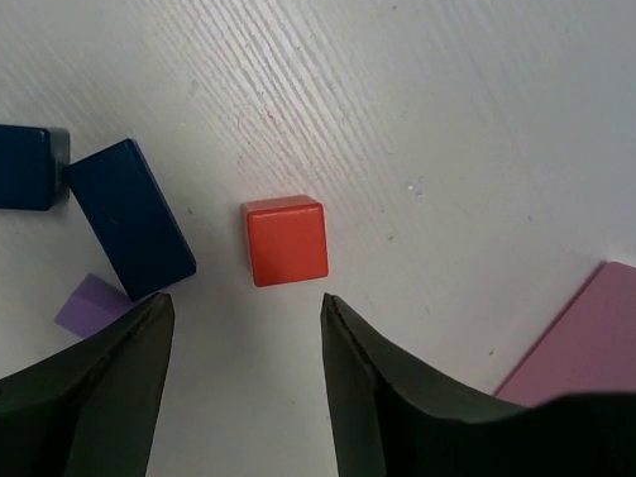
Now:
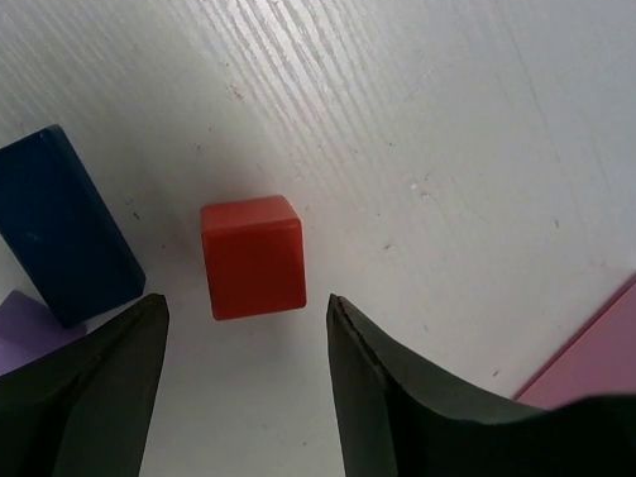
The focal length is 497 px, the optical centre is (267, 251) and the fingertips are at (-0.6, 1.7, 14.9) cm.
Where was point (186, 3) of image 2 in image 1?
[232, 49]
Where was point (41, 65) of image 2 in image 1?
[124, 95]
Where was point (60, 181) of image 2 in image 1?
[136, 179]
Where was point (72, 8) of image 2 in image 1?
[148, 53]
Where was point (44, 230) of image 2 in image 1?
[121, 218]
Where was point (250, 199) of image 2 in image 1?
[281, 197]
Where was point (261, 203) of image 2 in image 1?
[289, 199]
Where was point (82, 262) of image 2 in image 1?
[149, 243]
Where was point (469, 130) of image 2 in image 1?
[451, 142]
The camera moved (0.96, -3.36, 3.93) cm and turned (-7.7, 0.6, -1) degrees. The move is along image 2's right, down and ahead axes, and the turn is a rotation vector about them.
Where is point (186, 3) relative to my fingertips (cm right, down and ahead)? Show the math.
Match in image 1: (232, 49)
Lens distortion: small
Without the rotation = (232, 49) rotated by (7.7, -0.6, 1) degrees = (229, -35)
Disparity in x = 229 − 186 = 43 px
Pixels from centre = 229 − 267 = -38 px
Depth = (focal length × move right − pixels from centre × move ahead) / disparity = (497 × 0.96 − (-38) × 3.93) / 43 = (477.12 − (-149.34)) / 43 = 626.46 / 43 = 14.6 cm
Right of the camera = (x − centre x) × depth / focal length = (186 − 267) × 14.6 / 497 = -2.4 cm
Down from the camera = (y − centre y) × depth / focal length = (3 − 251) × 14.6 / 497 = -7.3 cm
Offset = (right, down, depth) − fingertips = (-2.4, -7.3, 14.6) − (-0.6, 1.7, 14.9) = (-1.8, -9.0, -0.3) cm
Between the fingers? no
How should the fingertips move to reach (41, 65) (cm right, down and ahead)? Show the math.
Match in image 1: (124, 95)
Lens distortion: small
Without the rotation = (124, 95) rotated by (7.7, -0.6, 1) degrees = (114, 15)
Disparity in x = 114 − 41 = 73 px
Pixels from centre = 114 − 267 = -153 px
Depth = (focal length × move right − pixels from centre × move ahead) / disparity = (497 × 0.96 − (-153) × 3.93) / 73 = (477.12 − (-601.29)) / 73 = 1078.41 / 73 = 14.8 cm
Right of the camera = (x − centre x) × depth / focal length = (41 − 267) × 14.8 / 497 = -6.7 cm
Down from the camera = (y − centre y) × depth / focal length = (65 − 251) × 14.8 / 497 = -5.5 cm
Offset = (right, down, depth) − fingertips = (-6.7, -5.5, 14.8) − (-0.6, 1.7, 14.9) = (-6.1, -7.2, -0.1) cm
Between the fingers? no
